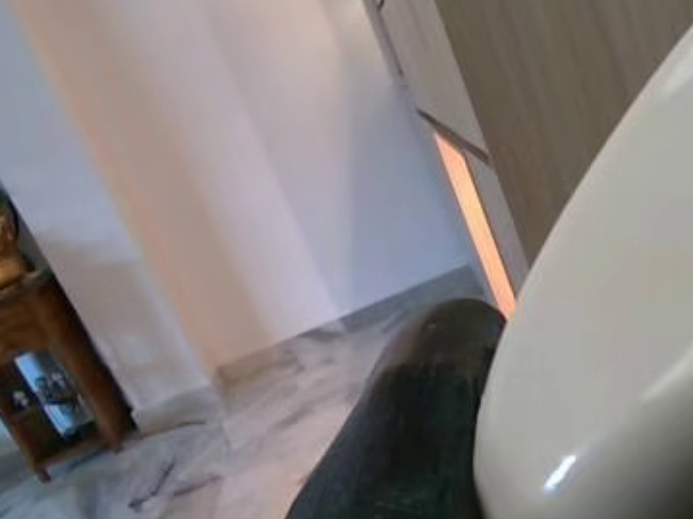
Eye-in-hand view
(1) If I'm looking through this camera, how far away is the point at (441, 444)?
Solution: 63mm
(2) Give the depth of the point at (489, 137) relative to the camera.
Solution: 1005mm
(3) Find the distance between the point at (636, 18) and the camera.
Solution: 954mm
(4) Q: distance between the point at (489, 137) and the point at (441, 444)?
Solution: 973mm
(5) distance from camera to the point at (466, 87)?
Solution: 987mm
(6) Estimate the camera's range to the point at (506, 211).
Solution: 1060mm
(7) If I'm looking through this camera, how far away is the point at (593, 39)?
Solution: 962mm
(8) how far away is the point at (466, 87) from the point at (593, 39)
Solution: 169mm
